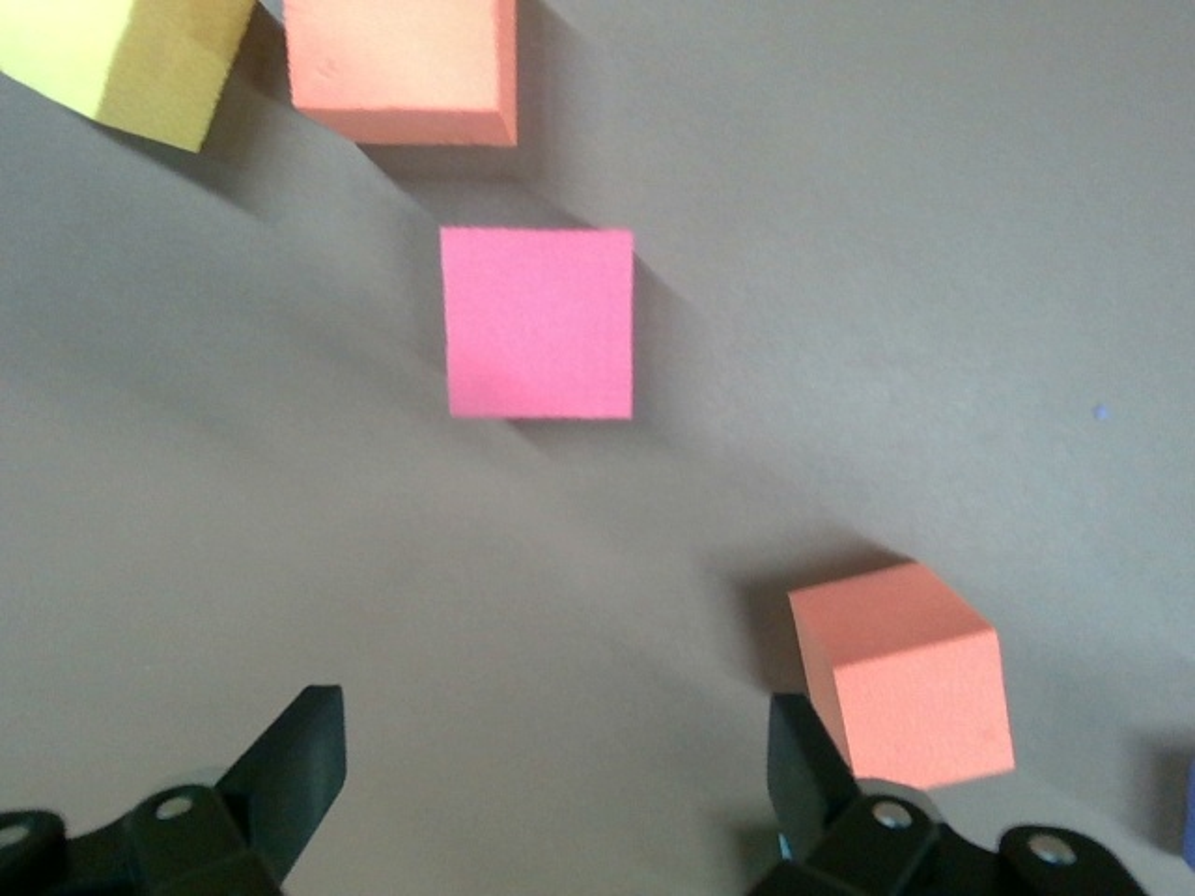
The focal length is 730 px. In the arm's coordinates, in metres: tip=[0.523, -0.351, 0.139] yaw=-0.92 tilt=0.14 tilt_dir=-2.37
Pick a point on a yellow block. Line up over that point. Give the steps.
Yellow block: pixel (142, 66)
Where the gripper would land: (572, 525)
Gap right in the image ~ -0.126 m
Gap up in the image ~ 0.169 m
Image right, in the arm's axes = (cos(yaw), sin(yaw)) = (cos(-0.92), sin(-0.92)) = (0.606, -0.796)
Image up, in the arm's axes = (-sin(yaw), cos(yaw)) = (0.796, 0.606)
Move = gap right * image right + gap up * image up = -0.126 * (0.606, -0.796) + 0.169 * (0.796, 0.606) = (0.058, 0.203) m
Target = tip + move = (0.523, -0.351) + (0.058, 0.203) = (0.581, -0.148) m
Length of the move = sqrt(0.058**2 + 0.203**2) = 0.211 m
Lined up before the move (within 0.02 m)? 0.211 >= 0.02, so no
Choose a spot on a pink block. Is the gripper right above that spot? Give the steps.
Pink block: pixel (536, 299)
Where the gripper would land: (572, 525)
Gap right in the image ~ -0.007 m
Gap up in the image ~ 0.095 m
Image right, in the arm's axes = (cos(yaw), sin(yaw)) = (cos(-0.92), sin(-0.92)) = (0.606, -0.796)
Image up, in the arm's axes = (-sin(yaw), cos(yaw)) = (0.796, 0.606)
Move = gap right * image right + gap up * image up = -0.007 * (0.606, -0.796) + 0.095 * (0.796, 0.606) = (0.071, 0.063) m
Target = tip + move = (0.523, -0.351) + (0.071, 0.063) = (0.594, -0.288) m
Length of the move = sqrt(0.071**2 + 0.063**2) = 0.095 m
Lined up (within 0.02 m)? 0.095 >= 0.02, so no
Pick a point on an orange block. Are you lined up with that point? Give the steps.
Orange block: pixel (902, 661)
Where the gripper would land: (572, 525)
Gap right in the image ~ 0.118 m
Gap up in the image ~ -0.035 m
Image right, in the arm's axes = (cos(yaw), sin(yaw)) = (cos(-0.92), sin(-0.92)) = (0.606, -0.796)
Image up, in the arm's axes = (-sin(yaw), cos(yaw)) = (0.796, 0.606)
Move = gap right * image right + gap up * image up = 0.118 * (0.606, -0.796) + (-0.035) * (0.796, 0.606) = (0.044, -0.115) m
Target = tip + move = (0.523, -0.351) + (0.044, -0.115) = (0.567, -0.466) m
Length of the move = sqrt(0.044**2 + (-0.115)**2) = 0.123 m
Lined up (within 0.02 m)? 0.123 >= 0.02, so no
